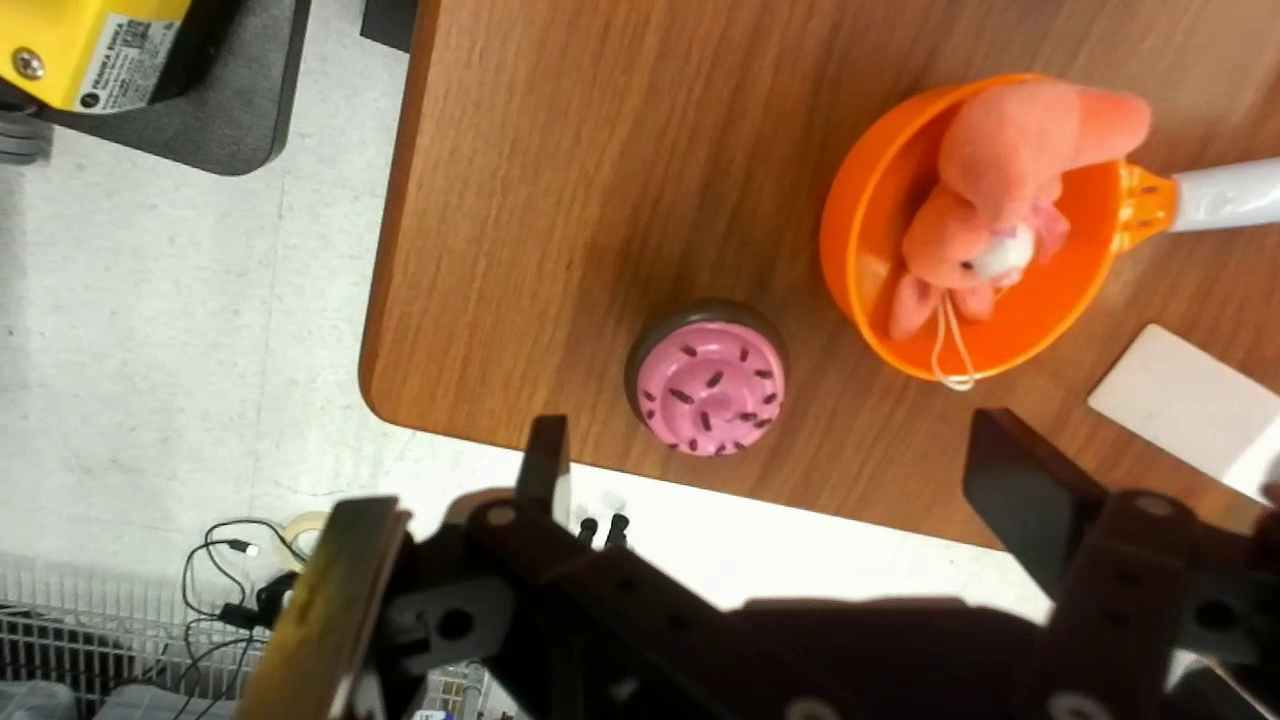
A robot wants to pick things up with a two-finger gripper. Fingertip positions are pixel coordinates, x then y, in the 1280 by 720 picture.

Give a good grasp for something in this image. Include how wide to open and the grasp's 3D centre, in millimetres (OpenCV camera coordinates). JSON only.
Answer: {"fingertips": [[593, 400], [810, 314]], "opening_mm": 72, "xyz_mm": [19, -1, 229]}

